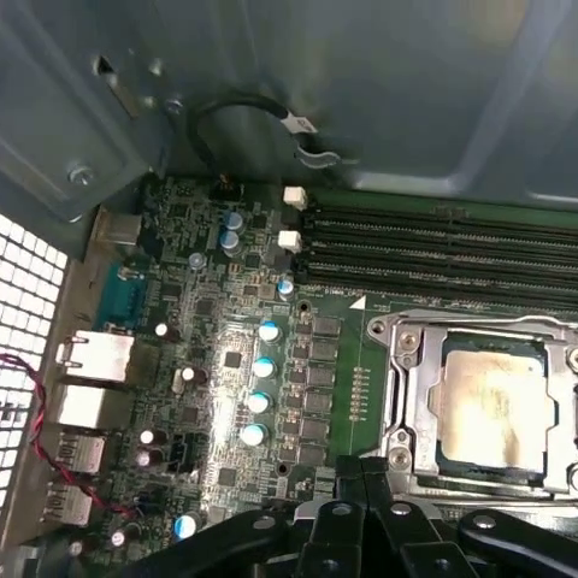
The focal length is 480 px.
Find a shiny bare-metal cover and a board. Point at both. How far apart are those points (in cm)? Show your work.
Shiny bare-metal cover: pixel (412, 399), depth ~ 18.9 cm
Board: pixel (224, 372), depth ~ 19.8 cm
Offset across the image ~ 7.7 cm
Depth offset = 19.8 - 18.9 = 0.9 cm
Straight-line distance = sqrt(offset across the image**2 + depth offset**2) = sqrt(7.7**2 + 0.9**2) = 7.8 cm
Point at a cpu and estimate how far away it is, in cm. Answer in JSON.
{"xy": [494, 403], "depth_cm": 18.5}
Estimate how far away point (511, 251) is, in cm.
20.7
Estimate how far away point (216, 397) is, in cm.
19.5
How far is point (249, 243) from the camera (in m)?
0.213
